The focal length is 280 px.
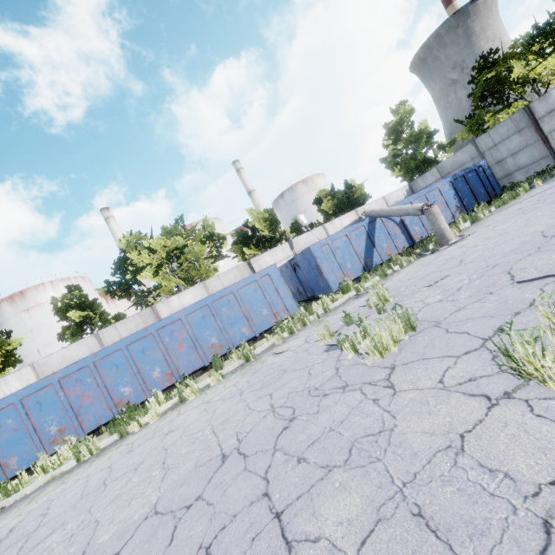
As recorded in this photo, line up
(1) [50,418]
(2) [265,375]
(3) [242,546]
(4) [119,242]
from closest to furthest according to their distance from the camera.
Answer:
(3) [242,546], (2) [265,375], (1) [50,418], (4) [119,242]

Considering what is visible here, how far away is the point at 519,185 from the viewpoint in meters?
13.2

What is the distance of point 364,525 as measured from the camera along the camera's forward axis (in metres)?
1.74

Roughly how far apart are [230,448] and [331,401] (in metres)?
1.44

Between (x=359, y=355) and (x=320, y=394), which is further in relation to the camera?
(x=359, y=355)

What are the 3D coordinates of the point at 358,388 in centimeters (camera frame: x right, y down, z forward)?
(99, 135, 337)

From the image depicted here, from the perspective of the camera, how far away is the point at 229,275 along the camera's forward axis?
17.2 meters

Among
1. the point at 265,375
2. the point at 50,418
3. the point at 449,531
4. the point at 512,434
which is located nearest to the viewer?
the point at 449,531

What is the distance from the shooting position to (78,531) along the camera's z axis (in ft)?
11.5

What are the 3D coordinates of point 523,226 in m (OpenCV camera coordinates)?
(6.07, -1.25, 6.86)

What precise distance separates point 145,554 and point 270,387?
109 inches

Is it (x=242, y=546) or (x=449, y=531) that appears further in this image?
(x=242, y=546)

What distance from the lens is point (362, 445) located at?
2426 mm

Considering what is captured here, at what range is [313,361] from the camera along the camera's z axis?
5156 millimetres

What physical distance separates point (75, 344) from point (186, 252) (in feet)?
26.2

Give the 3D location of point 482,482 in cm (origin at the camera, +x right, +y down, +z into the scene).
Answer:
(121, 121, 163)

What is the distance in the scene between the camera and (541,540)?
1.27m

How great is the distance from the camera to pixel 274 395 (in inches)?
177

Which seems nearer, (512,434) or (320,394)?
(512,434)

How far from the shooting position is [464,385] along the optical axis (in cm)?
250

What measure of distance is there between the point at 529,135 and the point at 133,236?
75.2 ft

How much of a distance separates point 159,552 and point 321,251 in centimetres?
989

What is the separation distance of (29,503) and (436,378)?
7.97 meters
